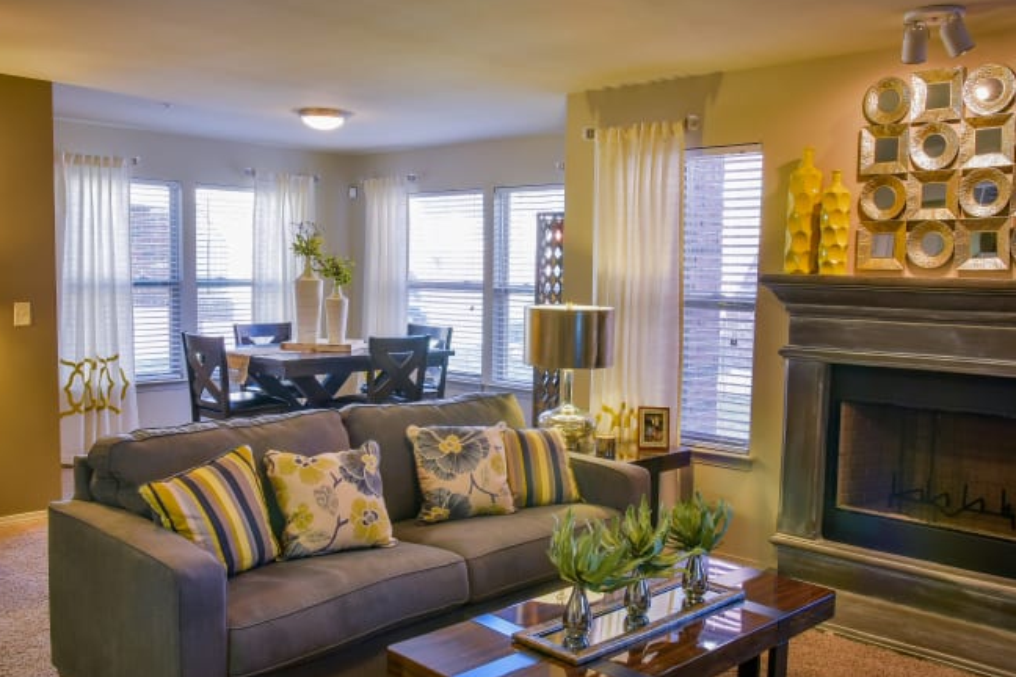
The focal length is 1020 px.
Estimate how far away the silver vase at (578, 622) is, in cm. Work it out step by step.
Edges: (576, 584), (576, 652)
Physical size ≈ 18.0 cm
Size in pixels = 652 - 584 = 68 px
Distance from the camera = focal length · physical size / size in pixels = 1020 · 18.0 / 68 = 270.0 cm
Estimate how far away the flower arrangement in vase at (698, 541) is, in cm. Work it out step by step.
Edges: (723, 501), (688, 603)
Physical size ≈ 32.9 cm
Size in pixels = √((723 - 688)² + (603 - 501)²) = 108 px
Distance from the camera = focal length · physical size / size in pixels = 1020 · 32.9 / 108 = 310.7 cm
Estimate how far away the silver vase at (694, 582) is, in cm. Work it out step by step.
Edges: (696, 553), (694, 604)
Physical size ≈ 15.8 cm
Size in pixels = √((696 - 694)² + (604 - 553)²) = 51 px
Distance from the camera = focal length · physical size / size in pixels = 1020 · 15.8 / 51 = 316.0 cm
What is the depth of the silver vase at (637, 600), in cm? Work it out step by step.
Edges: (637, 578), (636, 629)
Physical size ≈ 14.6 cm
Size in pixels = √((637 - 636)² + (629 - 578)²) = 51 px
Distance from the camera = focal length · physical size / size in pixels = 1020 · 14.6 / 51 = 292.0 cm
